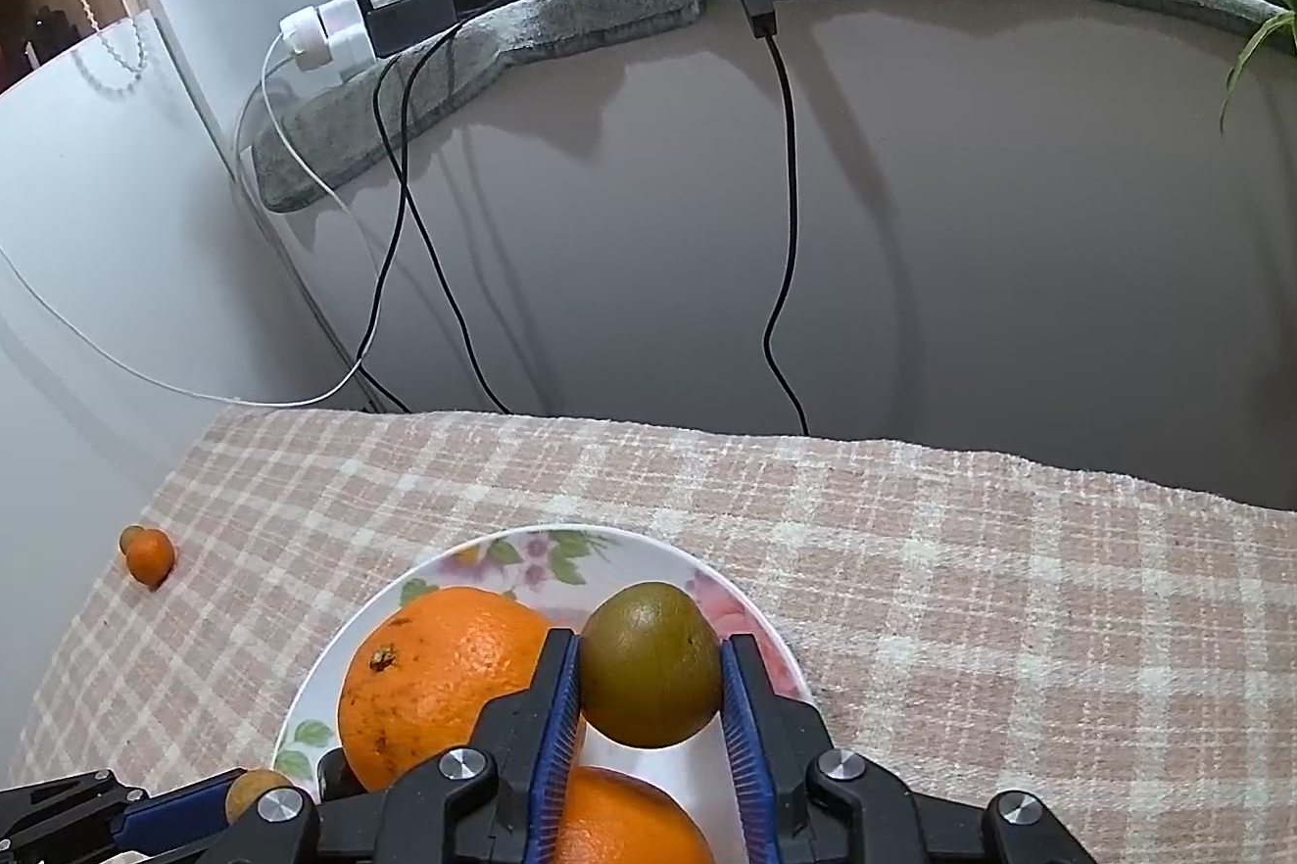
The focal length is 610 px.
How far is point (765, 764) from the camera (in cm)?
8.0
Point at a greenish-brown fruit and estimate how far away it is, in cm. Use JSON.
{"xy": [650, 678], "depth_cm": 10.7}
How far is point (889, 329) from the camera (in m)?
0.341
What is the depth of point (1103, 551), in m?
0.168
